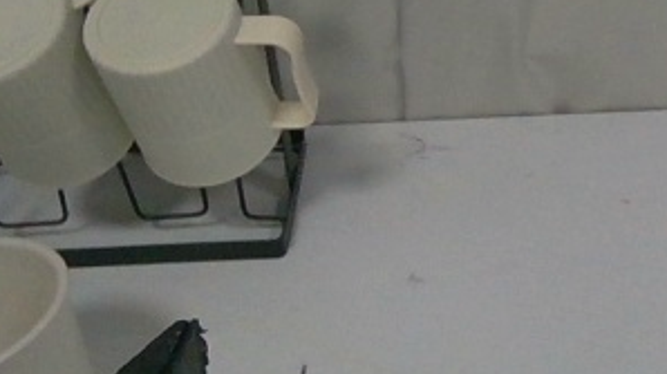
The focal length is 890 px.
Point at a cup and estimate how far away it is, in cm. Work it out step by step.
Location: (173, 45)
Opposite edges: (119, 111), (288, 19)
Size in the image = sqrt((288 - 119)^2 + (111 - 19)^2) = 192 px
Real size: about 9.6 cm
Distance from the camera = focal length * real size / size in the image = 890 * 9.6 / 192 = 44.5 cm
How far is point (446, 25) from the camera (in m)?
0.60
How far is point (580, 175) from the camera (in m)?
0.59
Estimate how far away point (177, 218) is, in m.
0.54
